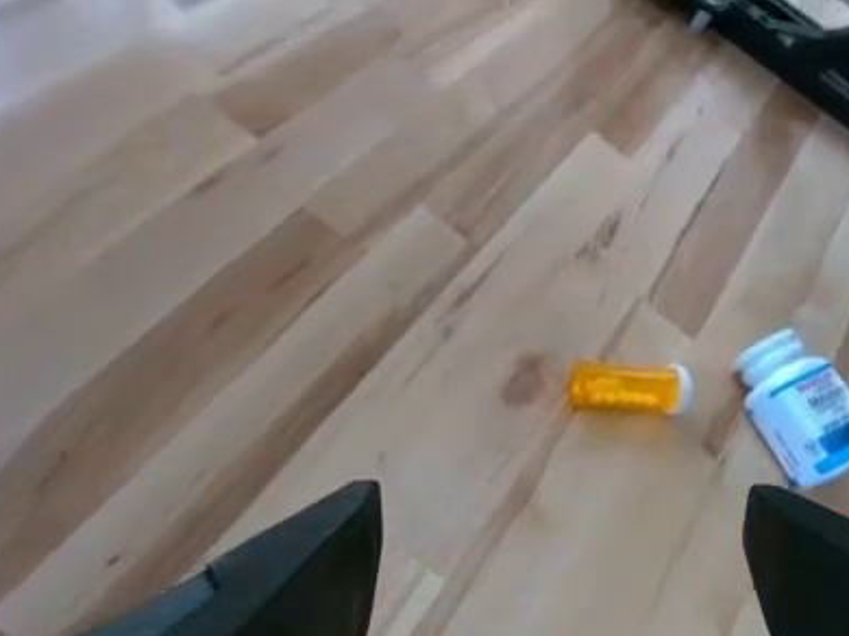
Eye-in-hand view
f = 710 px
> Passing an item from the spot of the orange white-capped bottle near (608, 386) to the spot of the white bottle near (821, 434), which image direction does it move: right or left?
right
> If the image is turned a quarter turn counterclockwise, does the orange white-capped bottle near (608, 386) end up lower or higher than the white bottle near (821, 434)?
lower
